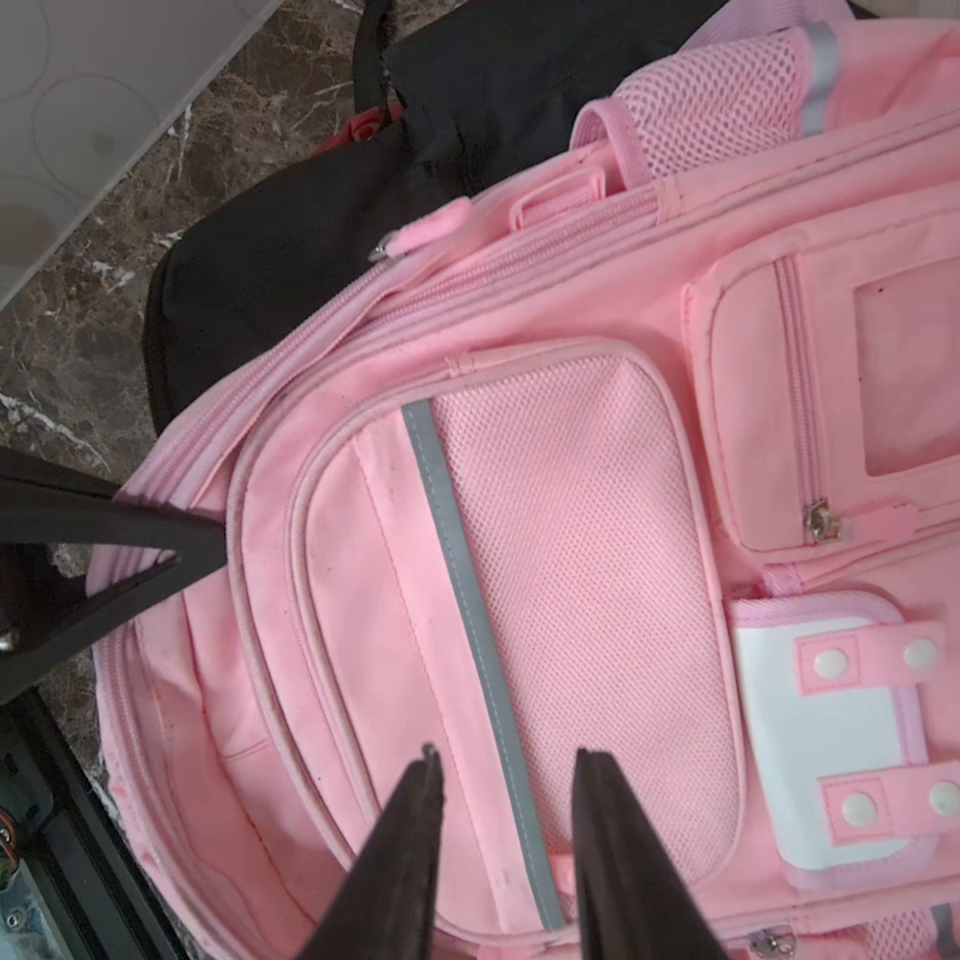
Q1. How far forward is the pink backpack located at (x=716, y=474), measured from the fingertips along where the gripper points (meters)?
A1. about 0.115 m

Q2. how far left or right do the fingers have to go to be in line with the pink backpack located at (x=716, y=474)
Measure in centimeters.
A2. right 7.5 cm

